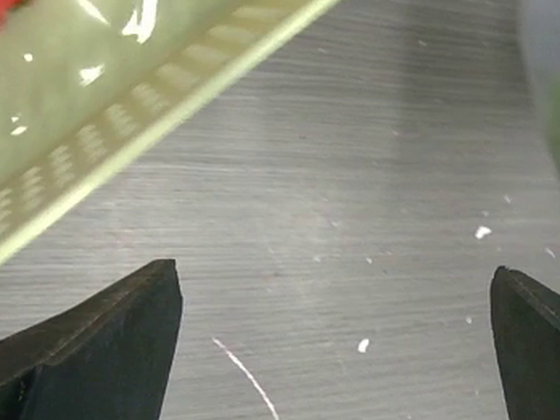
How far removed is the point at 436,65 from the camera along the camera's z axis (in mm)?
361

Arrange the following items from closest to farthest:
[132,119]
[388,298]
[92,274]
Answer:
[132,119] → [92,274] → [388,298]

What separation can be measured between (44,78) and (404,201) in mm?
207

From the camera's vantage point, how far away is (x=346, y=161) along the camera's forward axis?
35.9 cm

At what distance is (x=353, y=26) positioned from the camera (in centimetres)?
33.8

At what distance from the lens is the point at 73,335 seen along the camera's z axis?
101mm

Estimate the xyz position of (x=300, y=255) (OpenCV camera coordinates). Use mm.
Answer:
(12, 26, 366)

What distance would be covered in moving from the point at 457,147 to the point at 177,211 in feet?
0.567

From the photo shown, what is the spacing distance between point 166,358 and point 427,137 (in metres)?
0.268

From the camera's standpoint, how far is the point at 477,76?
1.218 feet

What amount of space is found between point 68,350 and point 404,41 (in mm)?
298

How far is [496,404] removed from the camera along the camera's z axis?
45.3 centimetres

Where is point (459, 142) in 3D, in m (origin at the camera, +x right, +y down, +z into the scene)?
(0.111, -0.042, 0.380)

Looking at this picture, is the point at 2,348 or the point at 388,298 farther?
the point at 388,298

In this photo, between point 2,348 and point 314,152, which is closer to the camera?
point 2,348

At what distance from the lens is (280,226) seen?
0.357m

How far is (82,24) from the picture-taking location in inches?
11.58

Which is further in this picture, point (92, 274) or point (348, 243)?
point (348, 243)

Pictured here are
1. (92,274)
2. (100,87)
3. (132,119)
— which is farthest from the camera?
(92,274)

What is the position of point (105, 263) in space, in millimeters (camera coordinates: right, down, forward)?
(-88, 27, 331)

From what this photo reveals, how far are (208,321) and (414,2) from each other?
0.695ft

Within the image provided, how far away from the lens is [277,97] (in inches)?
13.21

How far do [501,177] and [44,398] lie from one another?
0.361 m
